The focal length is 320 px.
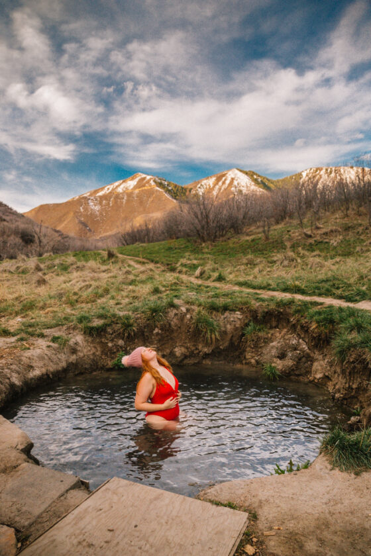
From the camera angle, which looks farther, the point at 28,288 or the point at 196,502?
the point at 28,288

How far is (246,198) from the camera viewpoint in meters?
36.5

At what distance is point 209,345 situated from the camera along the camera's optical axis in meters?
9.33

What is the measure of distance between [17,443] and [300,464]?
373 cm

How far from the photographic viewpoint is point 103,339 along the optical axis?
9.15m

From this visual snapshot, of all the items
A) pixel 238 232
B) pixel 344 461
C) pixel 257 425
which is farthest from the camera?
pixel 238 232

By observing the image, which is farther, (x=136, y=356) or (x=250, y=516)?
(x=136, y=356)

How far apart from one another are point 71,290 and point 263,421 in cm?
1007

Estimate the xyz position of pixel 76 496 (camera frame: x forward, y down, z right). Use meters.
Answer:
(2.99, 2.06, -1.03)

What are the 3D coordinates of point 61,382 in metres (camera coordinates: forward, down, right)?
(7.77, 2.58, -3.05)

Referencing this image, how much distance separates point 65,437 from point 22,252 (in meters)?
38.5

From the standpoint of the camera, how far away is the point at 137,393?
4914 mm

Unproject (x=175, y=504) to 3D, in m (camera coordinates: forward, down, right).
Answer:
(2.79, 1.99, -0.09)

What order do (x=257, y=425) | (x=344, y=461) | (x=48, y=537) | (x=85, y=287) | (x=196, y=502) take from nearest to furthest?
(x=48, y=537), (x=196, y=502), (x=344, y=461), (x=257, y=425), (x=85, y=287)

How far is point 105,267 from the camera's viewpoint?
19969 mm

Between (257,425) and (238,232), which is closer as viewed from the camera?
(257,425)

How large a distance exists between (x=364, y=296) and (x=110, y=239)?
59611 mm

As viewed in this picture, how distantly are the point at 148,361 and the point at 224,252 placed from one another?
2158 centimetres

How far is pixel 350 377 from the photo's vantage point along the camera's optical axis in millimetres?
6672

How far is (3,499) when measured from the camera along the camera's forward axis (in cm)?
293

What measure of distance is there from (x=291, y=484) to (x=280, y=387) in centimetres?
405

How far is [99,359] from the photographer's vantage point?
883 cm

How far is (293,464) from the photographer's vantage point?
442 cm
